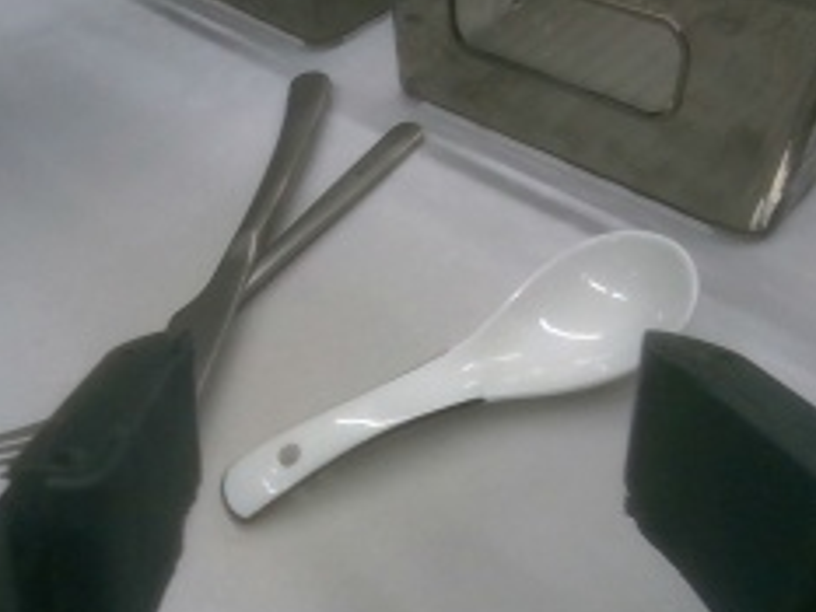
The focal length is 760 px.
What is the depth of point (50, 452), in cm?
7.1
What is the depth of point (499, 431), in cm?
20.0
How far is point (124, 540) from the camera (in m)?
0.071
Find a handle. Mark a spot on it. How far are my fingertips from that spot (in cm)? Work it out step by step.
Where the fingertips would meet: at (405, 373), depth: about 11.2 cm
Handle: at (432, 389), depth: about 20.2 cm
Ahead = object depth - fingertip depth = 20.2 - 11.2 = 9.0 cm
Right of the fingertips: about 1.4 cm
Down from the fingertips: about 1.0 cm
Total distance = sqrt(ahead^2 + right^2 + down^2) = sqrt(9.0^2 + 1.4^2 + 1.0^2) = 9.2 cm
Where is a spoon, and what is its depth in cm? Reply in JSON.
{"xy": [555, 344], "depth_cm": 21.2}
